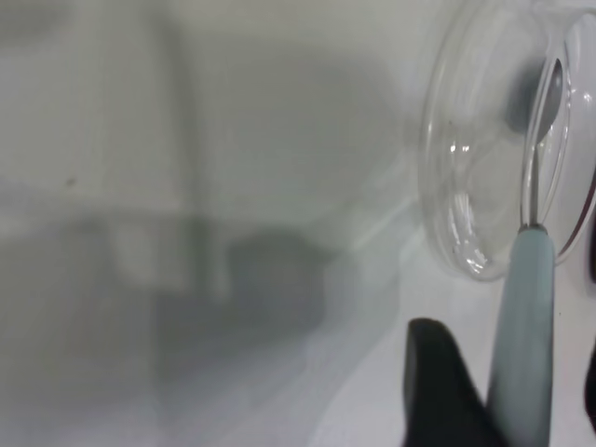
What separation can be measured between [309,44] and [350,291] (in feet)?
0.20

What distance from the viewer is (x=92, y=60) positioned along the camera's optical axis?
0.08 metres

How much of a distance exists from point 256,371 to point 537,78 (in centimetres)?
14.4

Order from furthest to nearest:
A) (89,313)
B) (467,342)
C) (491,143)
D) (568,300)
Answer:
(568,300) > (467,342) > (491,143) > (89,313)

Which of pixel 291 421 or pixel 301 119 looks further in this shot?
pixel 291 421

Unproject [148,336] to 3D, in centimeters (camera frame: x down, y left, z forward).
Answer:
(1.9, 2.8, 10.2)

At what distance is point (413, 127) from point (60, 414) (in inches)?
4.15

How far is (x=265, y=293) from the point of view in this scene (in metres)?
0.12

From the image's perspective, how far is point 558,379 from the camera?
0.972 ft

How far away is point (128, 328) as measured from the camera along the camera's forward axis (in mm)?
98

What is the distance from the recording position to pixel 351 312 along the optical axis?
0.485 feet

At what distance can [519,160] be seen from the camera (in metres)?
0.20

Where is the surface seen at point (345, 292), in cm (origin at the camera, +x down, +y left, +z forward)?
(1.6, -1.0, 14.3)

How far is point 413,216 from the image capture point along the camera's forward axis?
0.16m

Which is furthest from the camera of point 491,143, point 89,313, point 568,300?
point 568,300

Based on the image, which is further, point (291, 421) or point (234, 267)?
point (291, 421)

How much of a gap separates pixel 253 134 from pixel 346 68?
0.099ft

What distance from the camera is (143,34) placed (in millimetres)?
89

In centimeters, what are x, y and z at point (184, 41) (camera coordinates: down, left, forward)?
(-3.1, 2.0, 9.5)

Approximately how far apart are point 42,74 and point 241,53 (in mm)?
36

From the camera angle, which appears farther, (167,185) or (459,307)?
(459,307)

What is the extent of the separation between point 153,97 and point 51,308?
37 mm

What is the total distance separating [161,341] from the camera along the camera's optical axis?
4.11 inches
